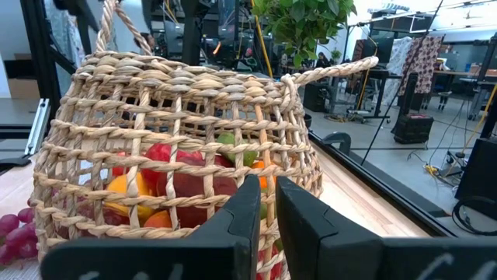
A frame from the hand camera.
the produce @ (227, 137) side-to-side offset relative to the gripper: left: 2.7cm
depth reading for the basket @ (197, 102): 20.0cm
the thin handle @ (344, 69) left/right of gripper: right
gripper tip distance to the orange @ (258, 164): 10.1cm
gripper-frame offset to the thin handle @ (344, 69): right: 9.8cm / up: 3.2cm / forward: 19.5cm
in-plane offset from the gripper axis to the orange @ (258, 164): left: 0.1cm / down: 3.6cm
